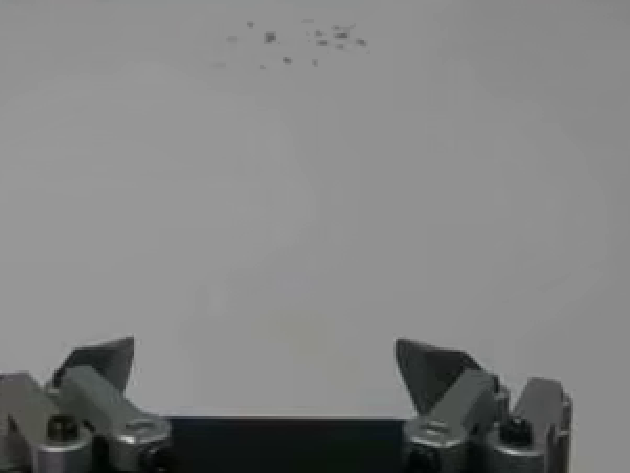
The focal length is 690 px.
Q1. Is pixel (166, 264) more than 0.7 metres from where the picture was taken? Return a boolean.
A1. False

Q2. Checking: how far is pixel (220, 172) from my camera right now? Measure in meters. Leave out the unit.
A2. 0.379

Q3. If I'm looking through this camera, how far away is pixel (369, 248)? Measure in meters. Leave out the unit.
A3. 0.333

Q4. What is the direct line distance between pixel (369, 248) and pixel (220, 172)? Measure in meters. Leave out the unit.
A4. 0.099

